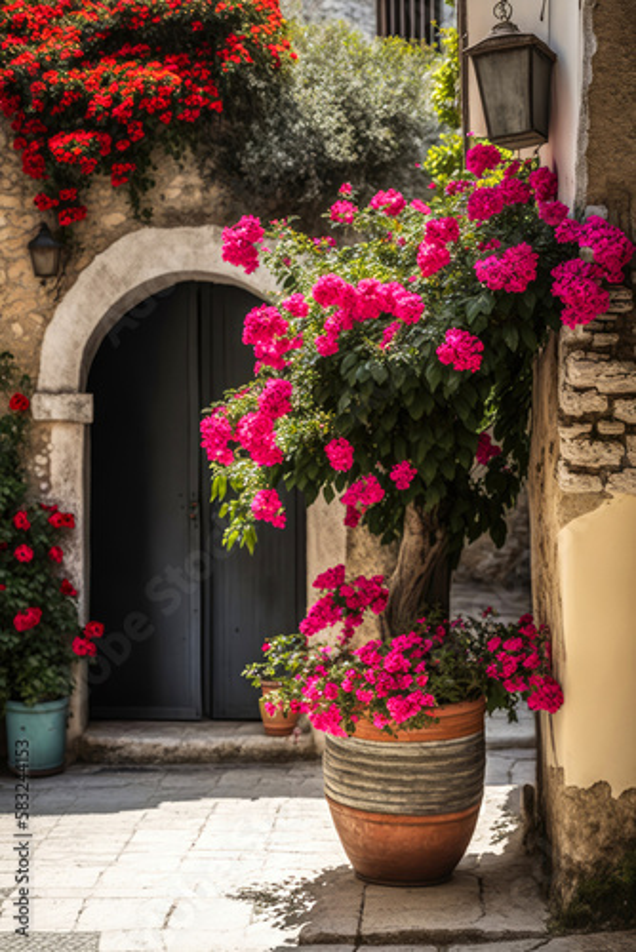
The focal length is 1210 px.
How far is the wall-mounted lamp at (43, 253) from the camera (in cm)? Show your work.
Edges: (42, 222), (55, 276)
Actual size ~ 31.0 cm
Size in the image = sqrt((55 - 42)**2 + (276 - 222)**2) = 56 px
Distance = focal length * actual size / size in the image = 1210 * 31.0 / 56 = 669.8 cm
